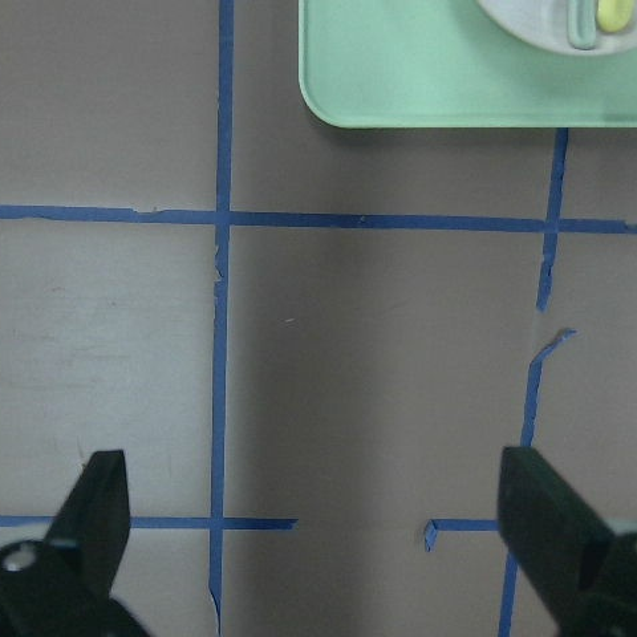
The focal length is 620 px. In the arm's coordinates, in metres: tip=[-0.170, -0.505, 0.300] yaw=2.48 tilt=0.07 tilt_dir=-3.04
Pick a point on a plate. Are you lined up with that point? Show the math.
Plate: pixel (535, 20)
Going straight down, the gripper lands at: (271, 304)
Error right in the image ≈ 0.180 m
Error up in the image ≈ 0.191 m
Image right, in the arm's axes = (cos(yaw), sin(yaw)) = (cos(2.48), sin(2.48)) = (-0.789, 0.614)
Image up, in the arm's axes = (-sin(yaw), cos(yaw)) = (-0.614, -0.789)
Move = error right * image right + error up * image up = 0.180 * (-0.789, 0.614) + 0.191 * (-0.614, -0.789) = (-0.259, -0.040) m
New position = tip + move = (-0.170, -0.505) + (-0.259, -0.040) = (-0.429, -0.545) m
Length of the move = sqrt((-0.259)^2 + (-0.040)^2) = 0.262 m
Lined up (within 0.02 m)? 0.262 >= 0.02, so no
